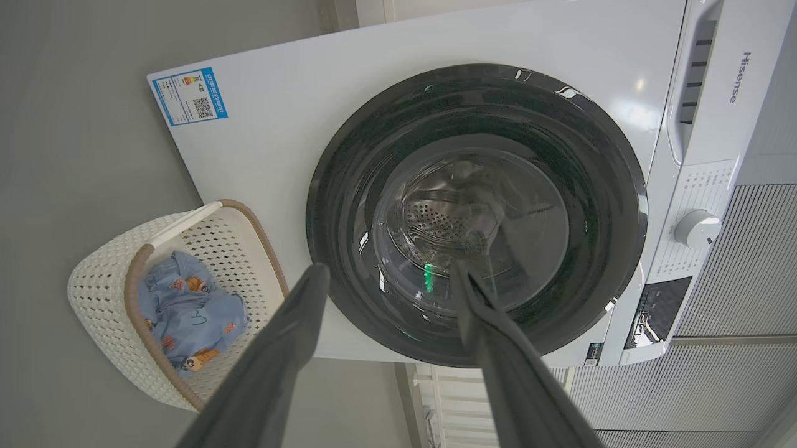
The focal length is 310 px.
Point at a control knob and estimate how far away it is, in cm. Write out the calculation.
Location: (697, 228)
Opposite edges: (688, 246), (706, 211)
Span in the image = √((706 − 688)² + (246 − 211)²) = 39 px
Real span ≈ 5.2 cm
Distance = focal length × real span ÷ span in the image = 310 × 5.2 ÷ 39 = 41.3 cm
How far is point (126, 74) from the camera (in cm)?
40.8
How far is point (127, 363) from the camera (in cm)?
33.8
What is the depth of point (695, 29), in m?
0.306
